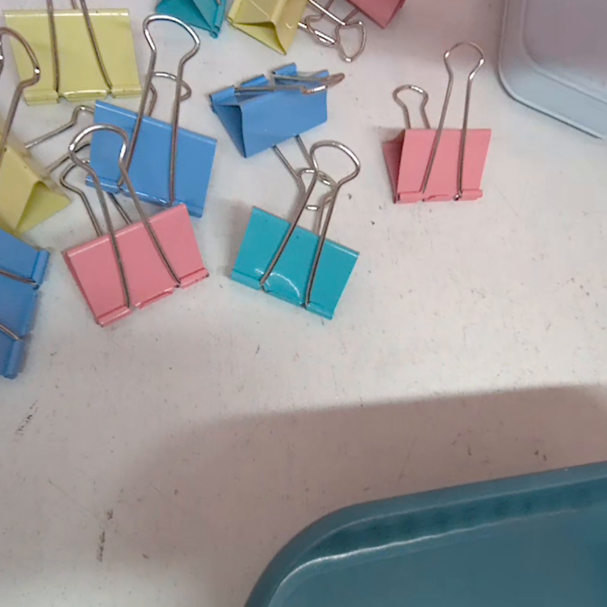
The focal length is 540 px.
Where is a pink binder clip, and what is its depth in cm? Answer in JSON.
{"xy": [143, 261], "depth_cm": 22.7}
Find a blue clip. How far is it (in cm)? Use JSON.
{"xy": [266, 110], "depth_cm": 25.5}
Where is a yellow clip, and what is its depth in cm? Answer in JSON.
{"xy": [266, 12], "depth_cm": 26.9}
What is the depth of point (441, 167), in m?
0.290
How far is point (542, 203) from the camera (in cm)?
31.2
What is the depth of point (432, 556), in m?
0.237
